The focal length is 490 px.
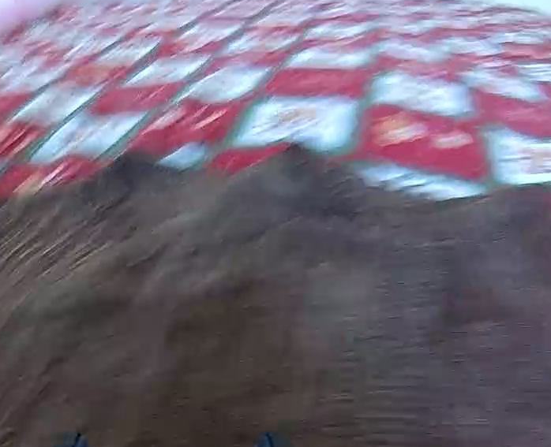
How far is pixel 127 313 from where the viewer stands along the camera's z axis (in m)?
0.18

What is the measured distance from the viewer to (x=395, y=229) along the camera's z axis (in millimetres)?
224

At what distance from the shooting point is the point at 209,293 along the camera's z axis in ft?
0.63

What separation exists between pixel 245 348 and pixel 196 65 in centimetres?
42.3

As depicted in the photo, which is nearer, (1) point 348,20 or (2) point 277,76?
(2) point 277,76

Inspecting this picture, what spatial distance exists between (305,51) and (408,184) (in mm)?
306

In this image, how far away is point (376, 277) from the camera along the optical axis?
20.1 cm

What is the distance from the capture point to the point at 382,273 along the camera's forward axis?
0.664ft

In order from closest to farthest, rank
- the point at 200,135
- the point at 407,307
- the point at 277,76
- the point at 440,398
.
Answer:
the point at 440,398 → the point at 407,307 → the point at 200,135 → the point at 277,76

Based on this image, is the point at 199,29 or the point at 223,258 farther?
the point at 199,29

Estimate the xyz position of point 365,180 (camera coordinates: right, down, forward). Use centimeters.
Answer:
(4.8, -2.4, 25.7)

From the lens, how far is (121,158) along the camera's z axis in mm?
309

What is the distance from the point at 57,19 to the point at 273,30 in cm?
65.3

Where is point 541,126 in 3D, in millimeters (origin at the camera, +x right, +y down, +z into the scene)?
(245, -97, 390)

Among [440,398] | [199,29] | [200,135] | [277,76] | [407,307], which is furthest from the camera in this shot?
[199,29]

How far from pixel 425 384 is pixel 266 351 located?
0.06 m

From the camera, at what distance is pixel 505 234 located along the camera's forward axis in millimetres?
214

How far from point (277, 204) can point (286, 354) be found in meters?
0.10

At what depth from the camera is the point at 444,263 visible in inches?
8.11

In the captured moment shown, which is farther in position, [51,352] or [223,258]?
[223,258]

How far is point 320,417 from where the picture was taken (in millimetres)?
149

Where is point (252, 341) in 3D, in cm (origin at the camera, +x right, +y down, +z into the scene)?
(-0.8, 4.3, 17.3)

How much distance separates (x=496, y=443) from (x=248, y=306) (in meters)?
0.11
